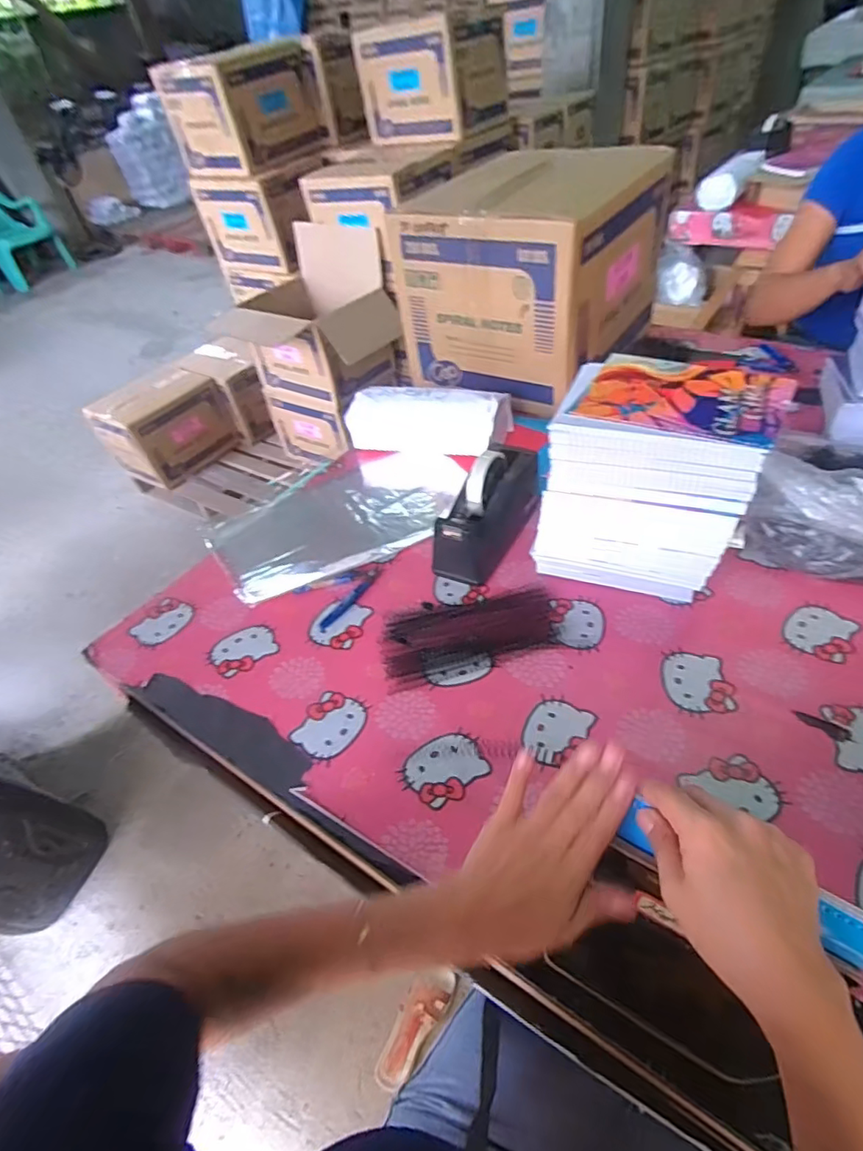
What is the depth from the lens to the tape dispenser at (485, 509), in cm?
74.6
